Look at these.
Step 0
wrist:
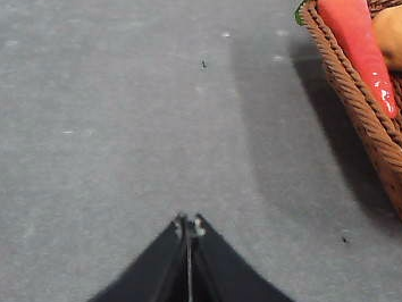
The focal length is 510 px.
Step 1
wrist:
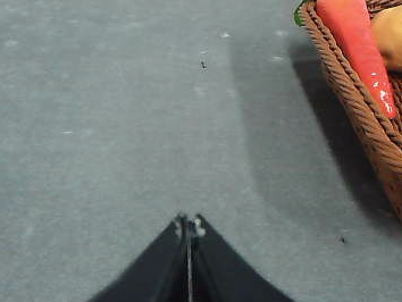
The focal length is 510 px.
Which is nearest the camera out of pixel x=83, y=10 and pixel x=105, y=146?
Going with pixel x=105, y=146.

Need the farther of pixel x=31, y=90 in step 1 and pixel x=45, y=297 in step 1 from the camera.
Pixel x=31, y=90 in step 1 lies farther out.

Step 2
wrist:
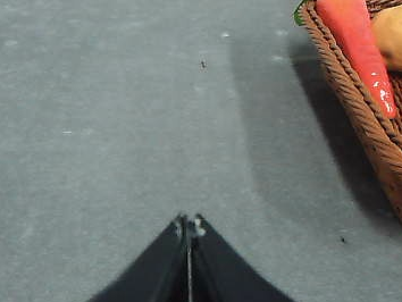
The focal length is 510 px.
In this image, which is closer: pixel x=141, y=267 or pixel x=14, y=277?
Pixel x=141, y=267 is closest.

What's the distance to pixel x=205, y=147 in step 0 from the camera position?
Roughly 38cm.

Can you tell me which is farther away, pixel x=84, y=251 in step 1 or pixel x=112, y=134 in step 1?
pixel x=112, y=134 in step 1

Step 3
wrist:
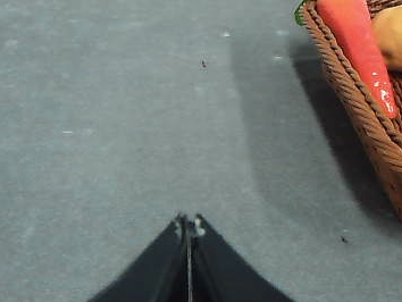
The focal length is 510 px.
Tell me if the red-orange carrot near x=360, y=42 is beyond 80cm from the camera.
no

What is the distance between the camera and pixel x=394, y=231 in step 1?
That's 31cm.

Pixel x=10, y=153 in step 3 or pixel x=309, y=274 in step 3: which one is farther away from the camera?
Looks like pixel x=10, y=153 in step 3.

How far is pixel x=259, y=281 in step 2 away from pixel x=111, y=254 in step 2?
Roughly 20cm in a straight line.

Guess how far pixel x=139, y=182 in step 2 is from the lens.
Depth: 34cm.

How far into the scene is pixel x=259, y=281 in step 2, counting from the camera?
10cm from the camera.

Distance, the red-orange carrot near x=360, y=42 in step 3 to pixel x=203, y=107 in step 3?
That's roughly 13cm.

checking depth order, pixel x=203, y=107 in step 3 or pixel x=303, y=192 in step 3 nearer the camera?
Pixel x=303, y=192 in step 3 is closer to the camera.

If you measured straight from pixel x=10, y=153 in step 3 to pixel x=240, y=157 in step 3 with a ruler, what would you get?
roughly 16cm

